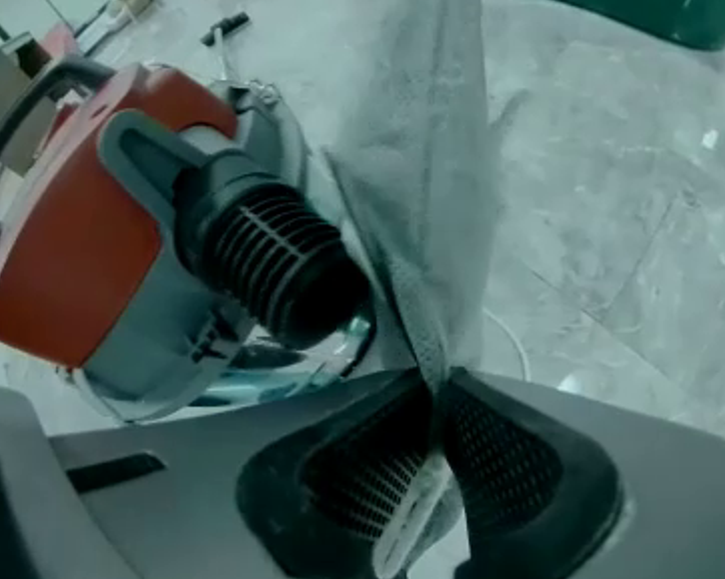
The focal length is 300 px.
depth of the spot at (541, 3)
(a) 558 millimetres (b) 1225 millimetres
(a)
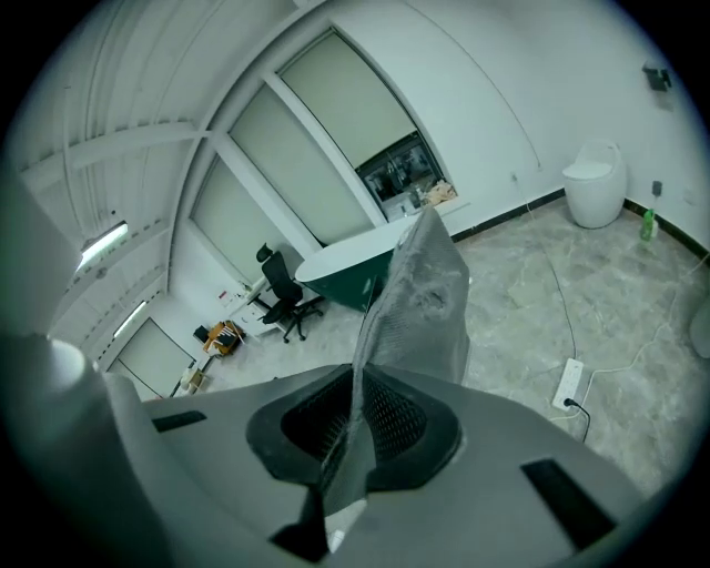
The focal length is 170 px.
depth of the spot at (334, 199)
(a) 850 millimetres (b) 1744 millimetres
(b)
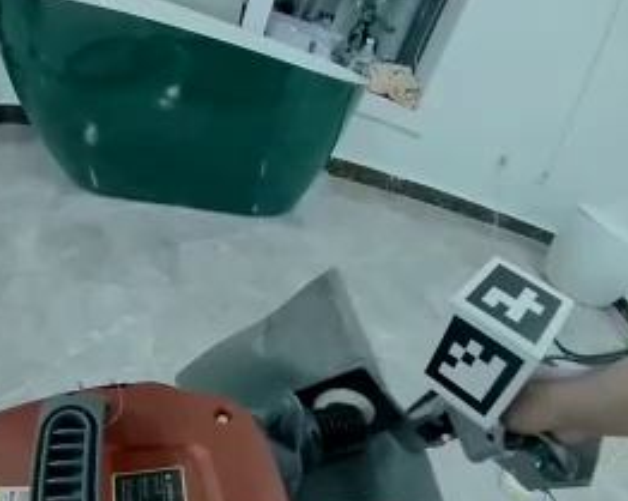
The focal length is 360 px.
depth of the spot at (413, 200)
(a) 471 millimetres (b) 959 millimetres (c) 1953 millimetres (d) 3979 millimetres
(c)
